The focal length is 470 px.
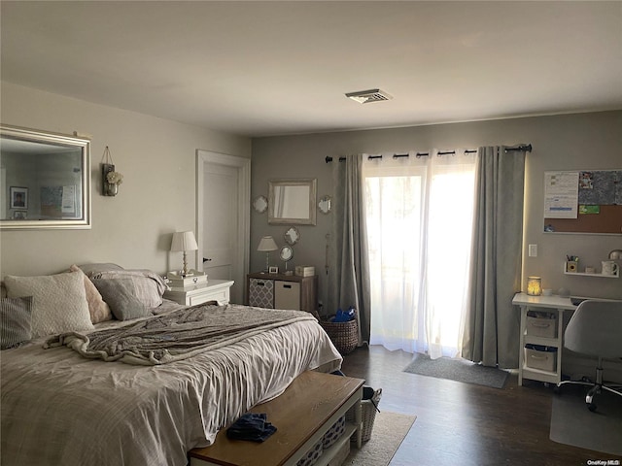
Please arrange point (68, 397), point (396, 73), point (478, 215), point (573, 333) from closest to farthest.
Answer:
point (68, 397), point (396, 73), point (573, 333), point (478, 215)

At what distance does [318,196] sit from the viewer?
5609 millimetres

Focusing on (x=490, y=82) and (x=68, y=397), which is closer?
(x=68, y=397)

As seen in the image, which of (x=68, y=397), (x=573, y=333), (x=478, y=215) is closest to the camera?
(x=68, y=397)

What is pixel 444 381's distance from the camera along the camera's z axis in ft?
14.0

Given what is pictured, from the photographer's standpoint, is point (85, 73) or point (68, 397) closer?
point (68, 397)

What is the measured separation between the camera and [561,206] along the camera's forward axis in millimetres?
4379

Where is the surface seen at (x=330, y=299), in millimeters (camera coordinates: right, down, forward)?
(235, 786, 5543)

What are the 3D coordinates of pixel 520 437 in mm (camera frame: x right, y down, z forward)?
(1416, 1383, 3174)

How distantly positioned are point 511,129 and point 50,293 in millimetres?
4219

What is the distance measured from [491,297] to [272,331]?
97.1 inches

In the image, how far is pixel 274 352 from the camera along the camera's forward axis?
2.97 metres

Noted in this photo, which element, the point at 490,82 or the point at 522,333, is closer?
the point at 490,82

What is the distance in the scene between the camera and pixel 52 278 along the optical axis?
328 centimetres

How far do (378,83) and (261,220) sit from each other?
293cm

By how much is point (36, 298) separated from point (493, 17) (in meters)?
3.16

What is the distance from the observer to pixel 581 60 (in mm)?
2854

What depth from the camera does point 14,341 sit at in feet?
9.02

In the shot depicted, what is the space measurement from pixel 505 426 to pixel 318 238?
2943 mm

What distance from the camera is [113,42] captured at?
8.58ft

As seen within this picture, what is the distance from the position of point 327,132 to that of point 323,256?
1.47 metres

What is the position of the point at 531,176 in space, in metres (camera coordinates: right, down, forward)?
(2.11, -0.55, 4.51)

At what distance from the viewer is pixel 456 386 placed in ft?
13.5
